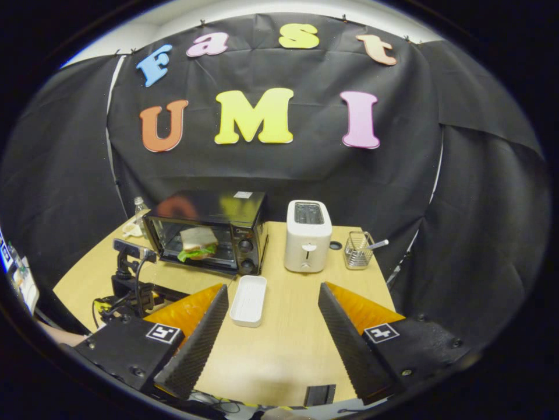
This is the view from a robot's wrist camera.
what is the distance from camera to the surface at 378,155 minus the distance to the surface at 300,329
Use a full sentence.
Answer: In this image, the surface at 378,155 is behind the surface at 300,329 by roughly 0.383 m.
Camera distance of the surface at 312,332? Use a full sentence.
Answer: Judging by eye, the surface at 312,332 is 0.336 m from the camera.
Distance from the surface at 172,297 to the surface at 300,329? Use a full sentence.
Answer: The estimated distance from the surface at 172,297 to the surface at 300,329 is 0.331 m.
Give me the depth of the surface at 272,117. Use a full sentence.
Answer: The scene depth at the surface at 272,117 is 0.741 m.
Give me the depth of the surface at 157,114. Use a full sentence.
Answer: The surface at 157,114 lies at roughly 0.722 m from the camera.
